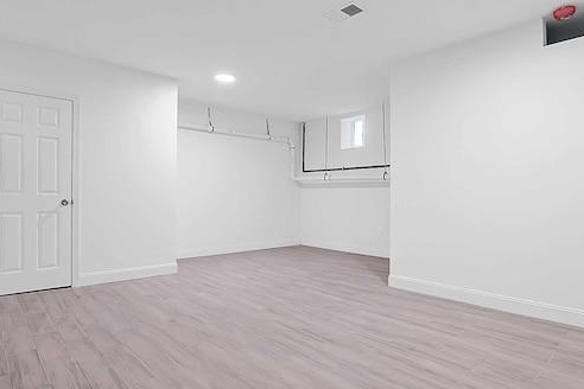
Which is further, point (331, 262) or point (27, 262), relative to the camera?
point (331, 262)

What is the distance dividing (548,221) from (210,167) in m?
5.26

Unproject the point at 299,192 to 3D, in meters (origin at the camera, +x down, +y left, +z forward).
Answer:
(-0.03, -0.20, 7.91)

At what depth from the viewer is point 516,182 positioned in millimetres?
3057

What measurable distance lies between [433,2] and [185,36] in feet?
7.69

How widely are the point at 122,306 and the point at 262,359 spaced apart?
72.9 inches

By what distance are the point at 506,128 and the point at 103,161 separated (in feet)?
14.5

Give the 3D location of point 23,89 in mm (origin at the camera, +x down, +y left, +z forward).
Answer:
(-1095, 2803, 4020)

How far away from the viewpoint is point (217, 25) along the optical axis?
11.2ft

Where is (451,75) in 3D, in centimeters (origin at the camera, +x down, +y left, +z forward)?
(-123, -166, 356)

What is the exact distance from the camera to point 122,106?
4.60 meters

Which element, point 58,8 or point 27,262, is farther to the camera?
point 27,262

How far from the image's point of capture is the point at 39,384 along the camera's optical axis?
2.04 metres

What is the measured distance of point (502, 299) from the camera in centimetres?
311

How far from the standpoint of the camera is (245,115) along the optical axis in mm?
7013

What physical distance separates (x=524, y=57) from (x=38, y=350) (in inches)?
175

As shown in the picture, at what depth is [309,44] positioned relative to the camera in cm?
376

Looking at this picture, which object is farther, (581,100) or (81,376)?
(581,100)

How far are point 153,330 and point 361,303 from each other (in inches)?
74.2

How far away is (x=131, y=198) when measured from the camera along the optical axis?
466 centimetres

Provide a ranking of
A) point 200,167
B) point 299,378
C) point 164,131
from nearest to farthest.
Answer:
1. point 299,378
2. point 164,131
3. point 200,167

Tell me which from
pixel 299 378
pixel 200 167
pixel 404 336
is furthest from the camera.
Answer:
pixel 200 167

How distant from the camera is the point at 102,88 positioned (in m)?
4.46
